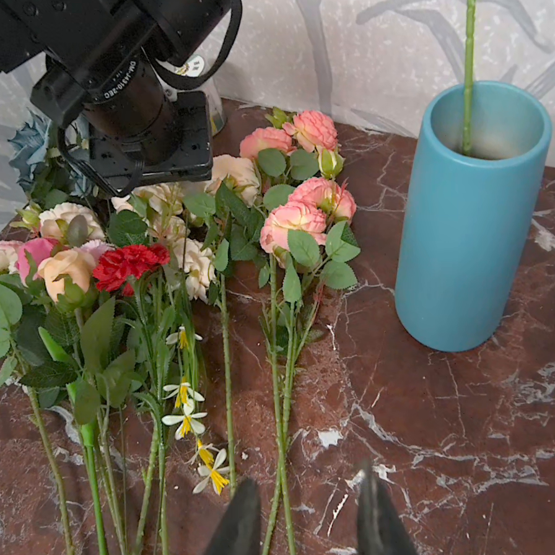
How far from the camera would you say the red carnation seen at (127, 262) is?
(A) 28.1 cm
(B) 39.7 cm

B

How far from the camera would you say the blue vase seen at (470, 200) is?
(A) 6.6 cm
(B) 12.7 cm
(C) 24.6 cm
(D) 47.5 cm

C

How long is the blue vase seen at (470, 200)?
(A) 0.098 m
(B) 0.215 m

B

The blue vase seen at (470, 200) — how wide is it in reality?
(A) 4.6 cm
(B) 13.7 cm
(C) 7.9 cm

C

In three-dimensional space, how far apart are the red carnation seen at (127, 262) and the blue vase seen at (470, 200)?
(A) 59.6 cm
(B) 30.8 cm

B

